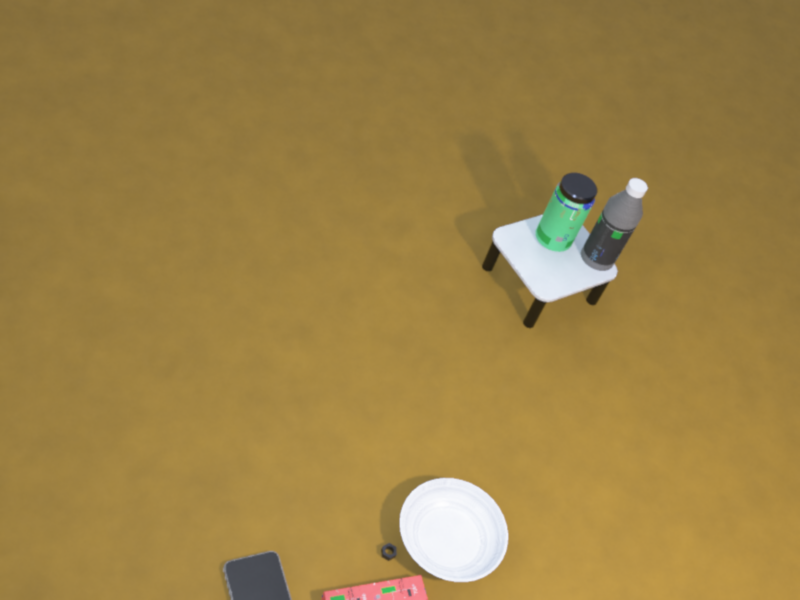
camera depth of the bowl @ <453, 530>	1.38 meters
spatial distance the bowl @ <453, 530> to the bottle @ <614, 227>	0.55 meters
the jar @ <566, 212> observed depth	1.58 meters
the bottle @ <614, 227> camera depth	1.57 meters
